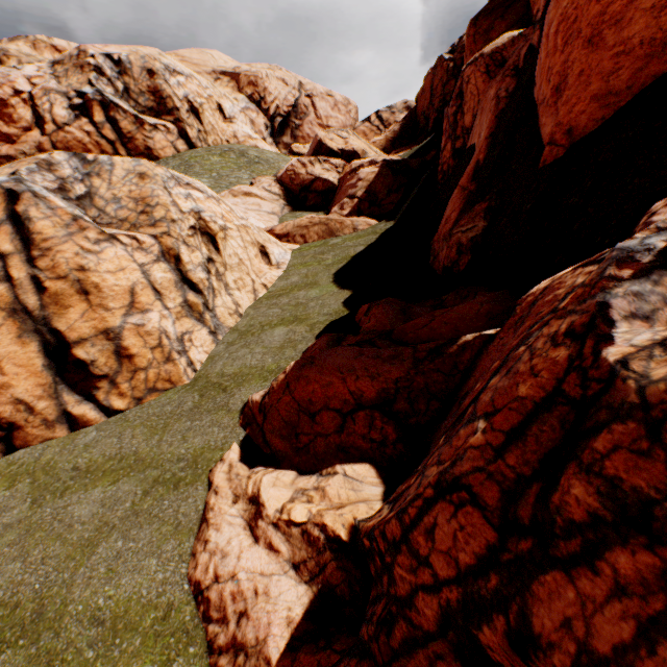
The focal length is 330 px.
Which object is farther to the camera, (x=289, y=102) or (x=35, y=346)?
(x=289, y=102)

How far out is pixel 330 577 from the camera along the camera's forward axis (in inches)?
189

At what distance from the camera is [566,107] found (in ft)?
23.7

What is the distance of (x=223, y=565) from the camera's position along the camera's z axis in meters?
5.47

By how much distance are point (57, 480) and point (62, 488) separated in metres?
0.38

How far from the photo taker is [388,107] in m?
79.1

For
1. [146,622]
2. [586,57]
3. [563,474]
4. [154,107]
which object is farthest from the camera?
[154,107]

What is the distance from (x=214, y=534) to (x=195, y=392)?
4.99m

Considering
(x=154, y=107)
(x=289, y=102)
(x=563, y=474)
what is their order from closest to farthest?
(x=563, y=474)
(x=154, y=107)
(x=289, y=102)

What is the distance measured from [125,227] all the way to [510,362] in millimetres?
13140

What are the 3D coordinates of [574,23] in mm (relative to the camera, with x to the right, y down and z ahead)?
(4872, -6261, 6734)

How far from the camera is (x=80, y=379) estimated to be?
987 cm

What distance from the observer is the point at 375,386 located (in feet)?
22.7

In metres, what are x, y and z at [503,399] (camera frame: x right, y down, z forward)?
(1.64, 0.64, 3.22)

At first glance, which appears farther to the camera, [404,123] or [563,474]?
[404,123]

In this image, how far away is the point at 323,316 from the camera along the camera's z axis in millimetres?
12492

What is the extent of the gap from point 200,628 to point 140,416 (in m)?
6.31

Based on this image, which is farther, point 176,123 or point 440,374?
point 176,123

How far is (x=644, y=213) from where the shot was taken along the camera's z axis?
201 inches

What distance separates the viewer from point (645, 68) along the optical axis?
20.7ft

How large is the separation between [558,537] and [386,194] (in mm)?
24957

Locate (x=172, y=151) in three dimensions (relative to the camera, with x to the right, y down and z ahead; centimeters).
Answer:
(-2257, -2549, 4675)

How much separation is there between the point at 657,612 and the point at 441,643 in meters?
1.76
